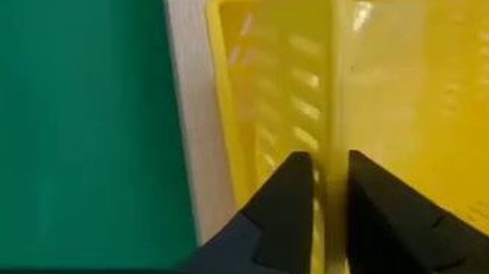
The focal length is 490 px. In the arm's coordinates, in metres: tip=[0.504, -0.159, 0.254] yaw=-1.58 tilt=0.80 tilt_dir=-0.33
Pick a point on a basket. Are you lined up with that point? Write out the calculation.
Basket: pixel (473, 59)
Where the gripper would land, going straight down: (177, 246)
Gap right in the image ≈ 0.089 m
Gap up in the image ≈ 0.062 m
Image right, in the arm's axes = (cos(yaw), sin(yaw)) = (cos(-1.58), sin(-1.58)) = (-0.009, -1.000)
Image up, in the arm's axes = (-sin(yaw), cos(yaw)) = (1.000, -0.009)
Move = gap right · image right + gap up · image up = 0.089 · (-0.009, -1.000) + 0.062 · (1.000, -0.009) = (0.061, -0.090) m
Target = tip + move = (0.504, -0.159) + (0.061, -0.090) = (0.565, -0.249) m
Distance to move = √(0.061² + (-0.090)²) = 0.109 m
Lined up (within 0.02 m)? 0.109 ≥ 0.02, so no
